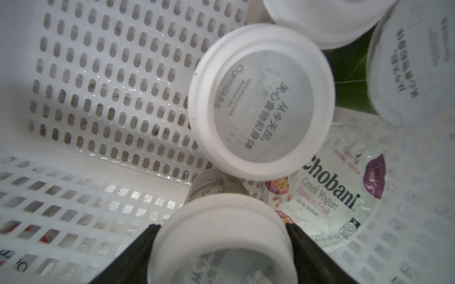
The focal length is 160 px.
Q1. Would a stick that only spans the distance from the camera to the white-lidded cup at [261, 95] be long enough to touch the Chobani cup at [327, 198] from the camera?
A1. no

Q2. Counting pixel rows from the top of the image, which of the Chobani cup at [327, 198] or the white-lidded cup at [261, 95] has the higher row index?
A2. the Chobani cup

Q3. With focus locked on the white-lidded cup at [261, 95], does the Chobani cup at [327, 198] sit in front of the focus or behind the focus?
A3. behind the focus

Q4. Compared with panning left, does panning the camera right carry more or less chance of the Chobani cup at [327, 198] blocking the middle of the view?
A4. more

